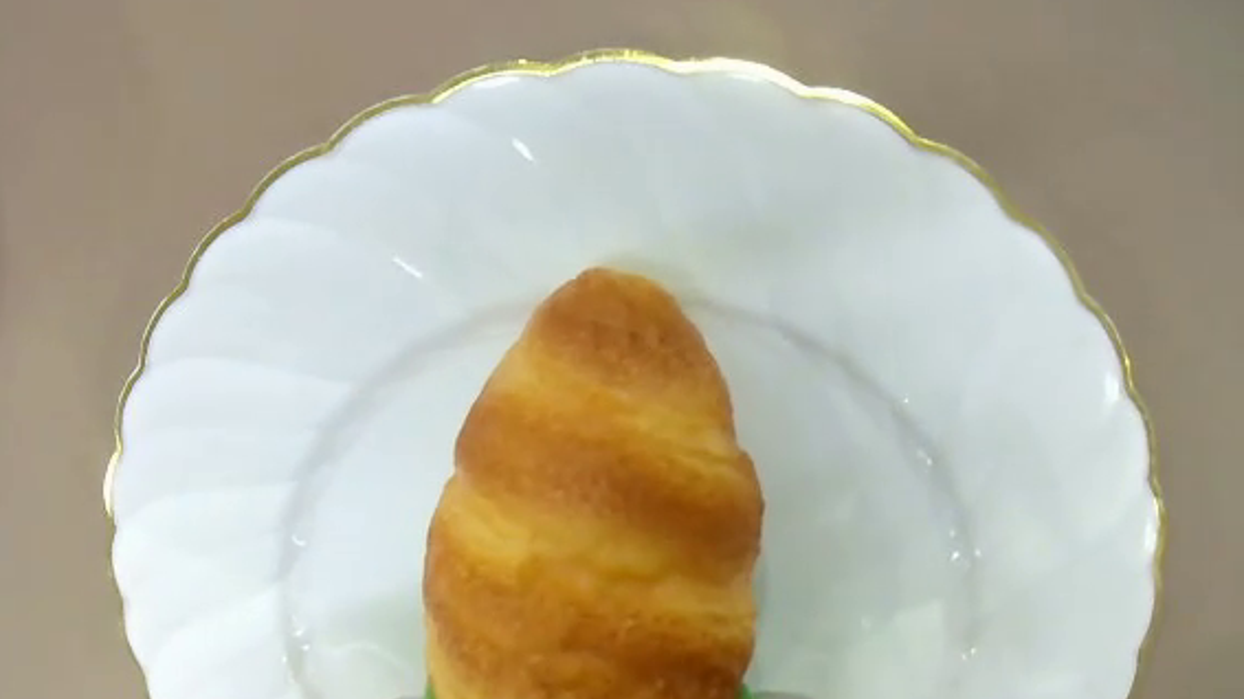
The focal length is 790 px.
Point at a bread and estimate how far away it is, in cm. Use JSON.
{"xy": [592, 550], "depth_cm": 10.4}
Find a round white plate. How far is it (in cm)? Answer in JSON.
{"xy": [278, 442], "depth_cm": 14.7}
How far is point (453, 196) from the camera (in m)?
0.126
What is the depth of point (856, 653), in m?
0.145
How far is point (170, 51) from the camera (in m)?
0.138
